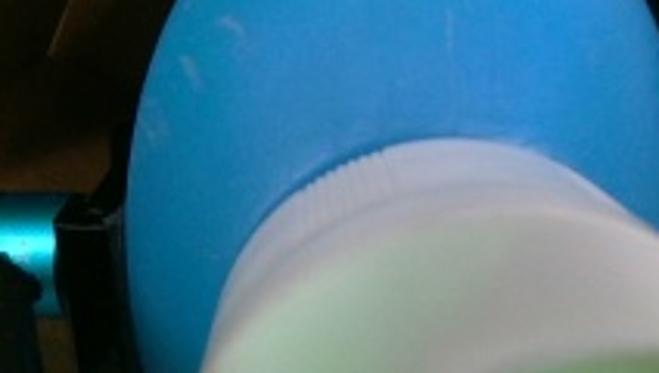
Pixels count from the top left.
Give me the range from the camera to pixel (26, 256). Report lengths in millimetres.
Roughly 93 millimetres
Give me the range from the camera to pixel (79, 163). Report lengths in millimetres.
Roughly 169 millimetres
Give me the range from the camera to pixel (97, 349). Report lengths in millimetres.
Roughly 99 millimetres
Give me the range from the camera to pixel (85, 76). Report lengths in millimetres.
Roughly 215 millimetres
